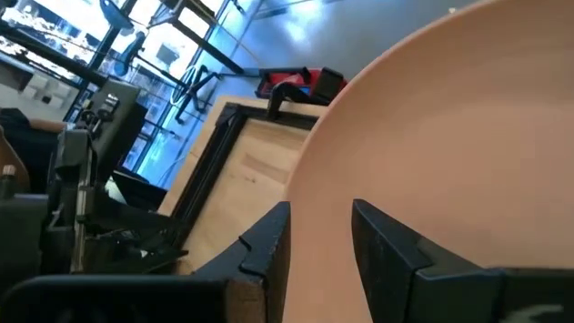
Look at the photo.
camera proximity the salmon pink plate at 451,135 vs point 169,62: the salmon pink plate at 451,135
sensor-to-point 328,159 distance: 144 mm
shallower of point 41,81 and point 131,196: point 131,196
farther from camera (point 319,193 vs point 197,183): point 197,183
